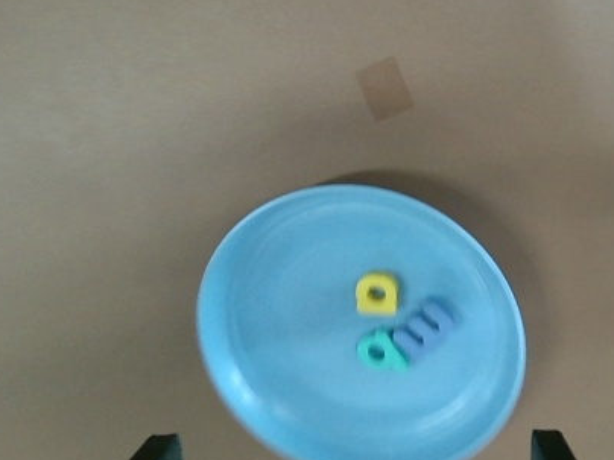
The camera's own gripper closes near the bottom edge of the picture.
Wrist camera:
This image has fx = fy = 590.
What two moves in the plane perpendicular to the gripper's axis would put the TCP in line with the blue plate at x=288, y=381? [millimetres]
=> left by 61 and down by 63
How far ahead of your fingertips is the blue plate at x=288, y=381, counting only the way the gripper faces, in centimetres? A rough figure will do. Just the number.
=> 22
